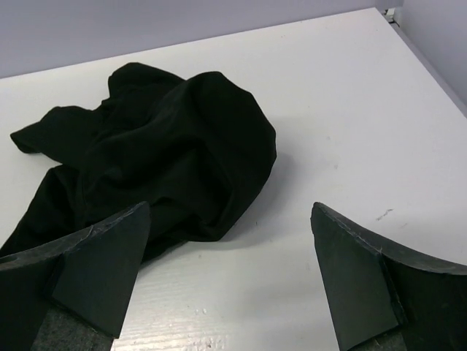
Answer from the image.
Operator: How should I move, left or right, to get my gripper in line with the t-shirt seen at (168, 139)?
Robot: left
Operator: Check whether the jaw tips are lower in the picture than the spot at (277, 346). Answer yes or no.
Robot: no
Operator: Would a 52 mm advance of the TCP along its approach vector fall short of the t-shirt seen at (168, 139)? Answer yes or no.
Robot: yes
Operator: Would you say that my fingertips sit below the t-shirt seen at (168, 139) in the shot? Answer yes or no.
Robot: yes
